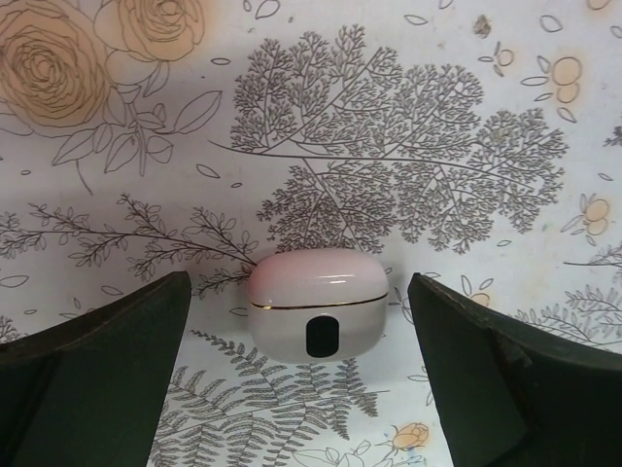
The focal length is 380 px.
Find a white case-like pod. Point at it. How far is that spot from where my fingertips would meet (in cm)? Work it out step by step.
Where the fingertips would meet: at (299, 283), depth ~ 14.9 cm
White case-like pod: at (316, 301), depth ~ 13.3 cm
Forward = object depth - fingertip depth = 13.3 - 14.9 = -1.6 cm
Right of the fingertips ~ 0.6 cm
Down from the fingertips ~ 0.4 cm
Distance = sqrt(forward**2 + right**2 + down**2) = sqrt((-1.6)**2 + 0.6**2 + 0.4**2) = 1.8 cm
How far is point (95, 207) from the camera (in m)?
0.14
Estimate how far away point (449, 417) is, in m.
0.11
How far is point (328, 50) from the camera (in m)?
0.13
